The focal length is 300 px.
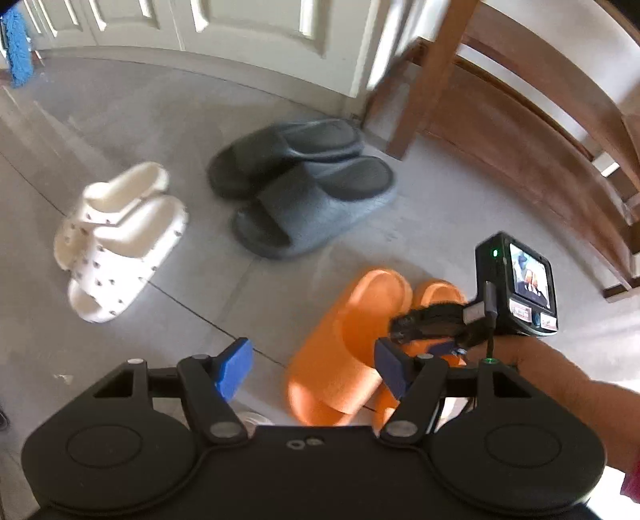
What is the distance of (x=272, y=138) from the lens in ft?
1.318

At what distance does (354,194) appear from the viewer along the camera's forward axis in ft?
1.426

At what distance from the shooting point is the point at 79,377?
1.190 ft

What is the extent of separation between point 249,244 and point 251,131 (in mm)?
248

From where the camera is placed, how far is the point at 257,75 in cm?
45.1

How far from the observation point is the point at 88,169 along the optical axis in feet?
1.542

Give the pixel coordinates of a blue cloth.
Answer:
(15,48)

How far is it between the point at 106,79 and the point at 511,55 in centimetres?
96.0

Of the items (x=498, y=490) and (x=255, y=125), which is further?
(x=255, y=125)

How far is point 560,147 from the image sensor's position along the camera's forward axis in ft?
1.592

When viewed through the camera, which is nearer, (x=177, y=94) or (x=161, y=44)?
(x=161, y=44)

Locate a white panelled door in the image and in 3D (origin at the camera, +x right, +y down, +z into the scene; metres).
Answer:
(239, 31), at (-0.127, -0.383, 0.342)

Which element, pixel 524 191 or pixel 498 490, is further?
pixel 524 191

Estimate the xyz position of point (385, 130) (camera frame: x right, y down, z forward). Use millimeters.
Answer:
(133, -290, 546)

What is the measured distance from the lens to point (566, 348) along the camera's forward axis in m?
0.447

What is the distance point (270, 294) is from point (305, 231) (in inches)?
4.18

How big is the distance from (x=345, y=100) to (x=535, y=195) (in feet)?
1.242

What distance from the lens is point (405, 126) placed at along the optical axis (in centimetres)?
42.4

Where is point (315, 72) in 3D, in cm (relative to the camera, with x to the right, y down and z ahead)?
(-0.7, -31.4, 38.8)
